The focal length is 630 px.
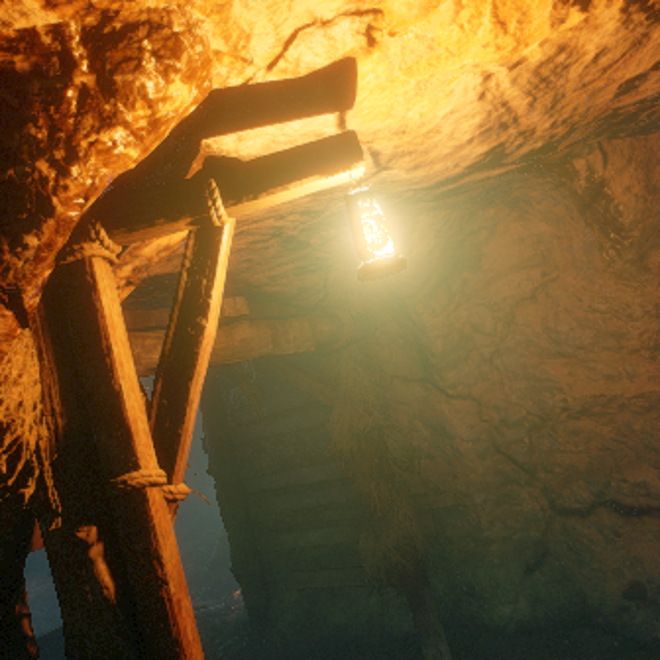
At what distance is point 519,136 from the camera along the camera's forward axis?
4140 millimetres

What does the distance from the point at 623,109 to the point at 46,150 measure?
3.94 meters

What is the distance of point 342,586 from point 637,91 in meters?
6.46

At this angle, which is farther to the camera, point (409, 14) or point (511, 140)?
point (511, 140)

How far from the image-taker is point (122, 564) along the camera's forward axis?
2.69 metres

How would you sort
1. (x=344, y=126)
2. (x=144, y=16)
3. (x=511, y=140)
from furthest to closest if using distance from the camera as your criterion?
(x=511, y=140) > (x=344, y=126) > (x=144, y=16)

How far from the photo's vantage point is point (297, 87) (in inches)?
114

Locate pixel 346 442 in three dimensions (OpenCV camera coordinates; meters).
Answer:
(0.19, 1.27, 7.09)

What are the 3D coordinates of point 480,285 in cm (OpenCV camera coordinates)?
(158, -47, 661)

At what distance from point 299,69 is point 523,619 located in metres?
6.68

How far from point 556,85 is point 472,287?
10.7 feet

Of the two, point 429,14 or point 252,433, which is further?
point 252,433

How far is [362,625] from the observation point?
819cm

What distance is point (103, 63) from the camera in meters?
2.20

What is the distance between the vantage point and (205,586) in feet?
43.5

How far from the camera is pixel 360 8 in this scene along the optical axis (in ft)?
8.27

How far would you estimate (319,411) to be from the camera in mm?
7997

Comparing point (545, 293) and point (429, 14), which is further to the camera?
point (545, 293)

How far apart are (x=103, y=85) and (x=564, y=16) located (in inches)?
75.6

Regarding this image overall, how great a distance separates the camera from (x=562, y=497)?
6698mm

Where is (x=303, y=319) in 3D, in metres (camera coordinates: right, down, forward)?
(-0.27, -0.11, 6.34)

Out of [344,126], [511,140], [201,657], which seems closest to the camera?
[201,657]

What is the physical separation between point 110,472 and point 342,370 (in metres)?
4.64
